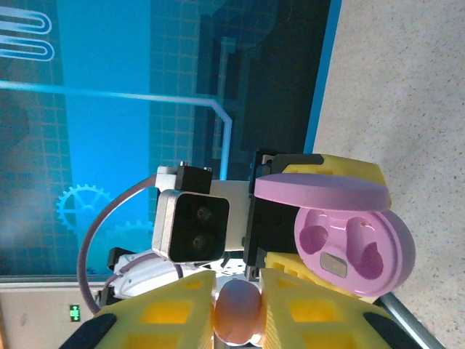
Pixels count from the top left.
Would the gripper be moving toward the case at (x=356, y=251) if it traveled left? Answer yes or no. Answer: no
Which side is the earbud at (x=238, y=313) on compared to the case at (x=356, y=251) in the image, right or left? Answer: left
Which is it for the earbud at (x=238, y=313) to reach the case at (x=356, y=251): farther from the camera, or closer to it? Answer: farther
